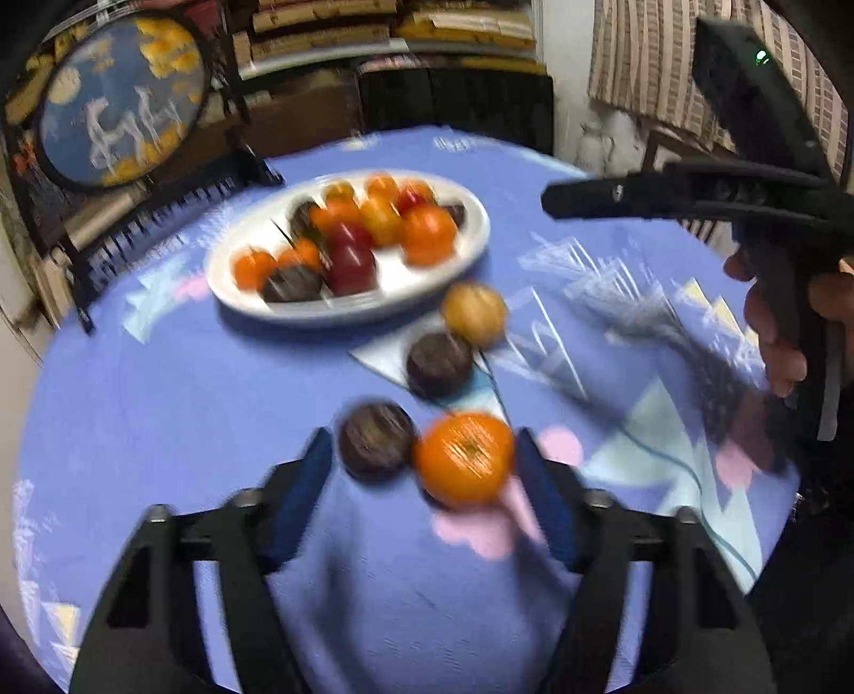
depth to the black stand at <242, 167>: 449 millimetres
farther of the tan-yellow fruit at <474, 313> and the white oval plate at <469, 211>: the white oval plate
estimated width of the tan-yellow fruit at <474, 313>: 44 millimetres
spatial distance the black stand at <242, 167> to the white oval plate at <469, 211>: 443 millimetres
